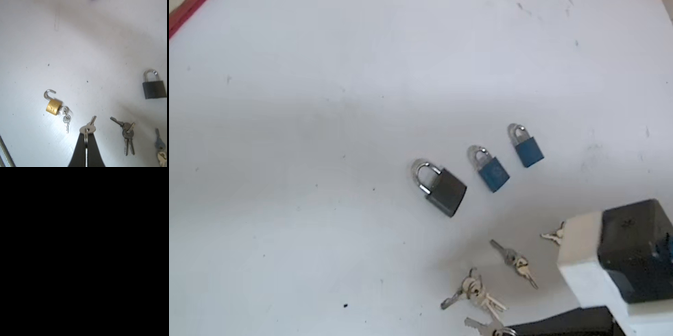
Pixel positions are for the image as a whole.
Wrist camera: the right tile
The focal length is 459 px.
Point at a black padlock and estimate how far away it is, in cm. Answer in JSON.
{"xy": [444, 190], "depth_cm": 40.7}
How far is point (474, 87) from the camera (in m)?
0.486
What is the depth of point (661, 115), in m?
0.626
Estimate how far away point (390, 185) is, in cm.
39.6
